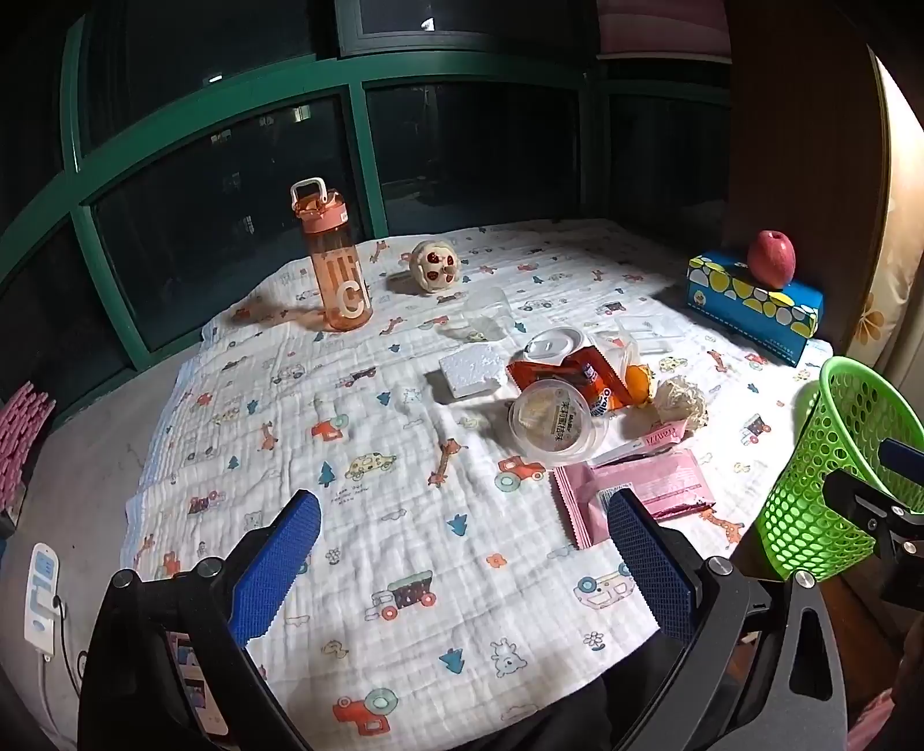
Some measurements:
> If you swept your eyes down from the top edge of the picture, which of the orange Ovaltine wrapper at pixel (585, 368) or the pink wrapper at pixel (669, 483) would you come to first?
The orange Ovaltine wrapper.
> Which piece, left or right, would the orange Ovaltine wrapper at pixel (585, 368) land in if the picture were sliced top to bottom at a point between the orange Ovaltine wrapper at pixel (585, 368) and the round toy at pixel (434, 261)?
Right.
> If objects are stored in an array ordered by image column, with index 0 at the left, which gets index 0: the pink wrapper at pixel (669, 483) or the round toy at pixel (434, 261)?
The round toy.
> With one ping from a sonar on the camera, would it pick up the echo off the white foam block at pixel (473, 368) after the one off the pink wrapper at pixel (669, 483)?
Yes.
